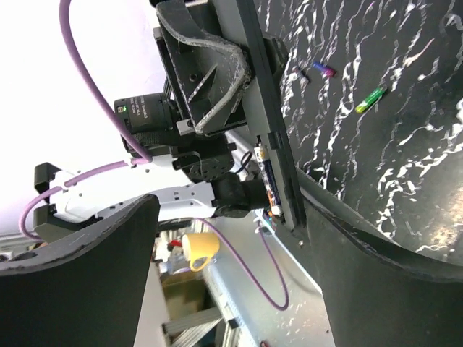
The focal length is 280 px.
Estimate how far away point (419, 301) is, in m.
0.06
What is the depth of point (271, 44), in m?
0.14
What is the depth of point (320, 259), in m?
0.13
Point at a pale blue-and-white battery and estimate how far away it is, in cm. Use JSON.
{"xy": [261, 152], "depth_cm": 16.1}
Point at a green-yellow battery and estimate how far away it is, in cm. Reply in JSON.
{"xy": [380, 90], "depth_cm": 35.7}
